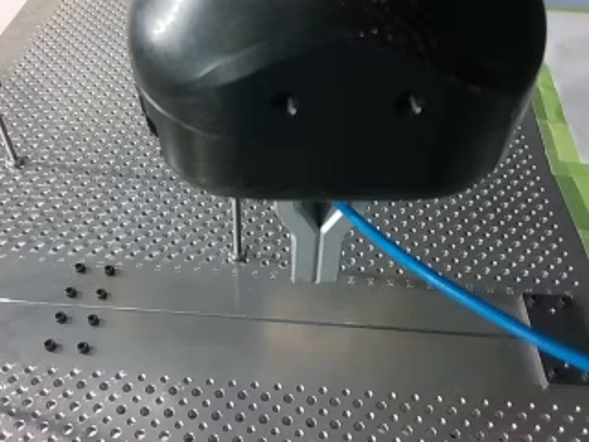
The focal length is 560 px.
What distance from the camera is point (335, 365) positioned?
50.8 centimetres

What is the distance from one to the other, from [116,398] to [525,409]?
353mm

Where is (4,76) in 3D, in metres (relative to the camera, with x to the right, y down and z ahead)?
(-0.412, -0.205, 0.790)

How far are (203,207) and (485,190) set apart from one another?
1.096 ft

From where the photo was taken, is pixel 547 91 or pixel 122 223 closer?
pixel 122 223

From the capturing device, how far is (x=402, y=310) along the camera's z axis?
0.56 meters

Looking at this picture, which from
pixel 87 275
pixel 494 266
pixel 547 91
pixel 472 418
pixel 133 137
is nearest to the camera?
pixel 472 418

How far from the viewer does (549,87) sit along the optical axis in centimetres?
83.9

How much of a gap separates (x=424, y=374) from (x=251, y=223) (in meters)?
0.24

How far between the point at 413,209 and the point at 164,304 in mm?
301

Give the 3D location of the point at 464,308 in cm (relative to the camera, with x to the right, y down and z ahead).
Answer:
(16.9, 8.7, 56.0)

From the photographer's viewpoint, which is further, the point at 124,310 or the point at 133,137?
the point at 133,137

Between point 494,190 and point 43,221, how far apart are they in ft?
1.71

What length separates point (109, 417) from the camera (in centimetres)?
46.3

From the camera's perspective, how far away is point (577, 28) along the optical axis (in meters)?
0.97

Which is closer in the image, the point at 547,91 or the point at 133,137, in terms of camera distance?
the point at 133,137

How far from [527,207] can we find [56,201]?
0.54 metres

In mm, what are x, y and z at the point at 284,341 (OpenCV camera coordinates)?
(-10, 114, 522)

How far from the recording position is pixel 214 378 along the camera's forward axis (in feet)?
1.61

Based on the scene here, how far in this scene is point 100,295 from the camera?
541mm

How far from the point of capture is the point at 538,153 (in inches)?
28.74

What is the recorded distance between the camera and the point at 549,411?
489mm

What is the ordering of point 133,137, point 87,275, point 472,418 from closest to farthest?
point 472,418
point 87,275
point 133,137
